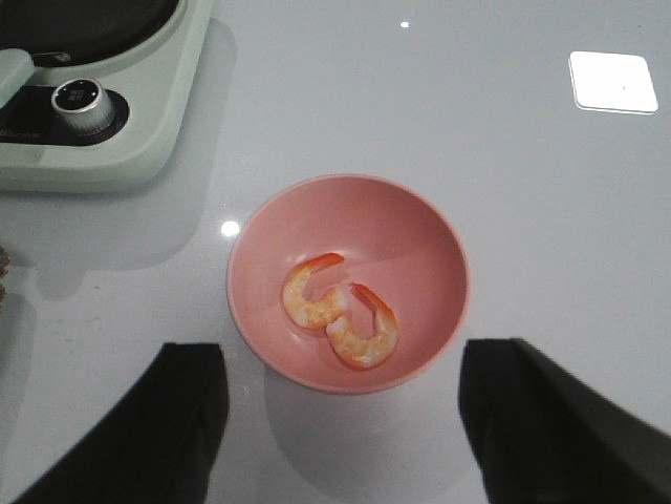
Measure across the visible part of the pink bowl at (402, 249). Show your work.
Real size ≈ 13.3 cm
Edge pixels: (228, 284), (469, 284)
Size in pixels = 469 − 228 = 241 px
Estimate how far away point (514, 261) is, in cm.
35.7
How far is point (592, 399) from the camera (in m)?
0.082
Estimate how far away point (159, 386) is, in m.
0.091
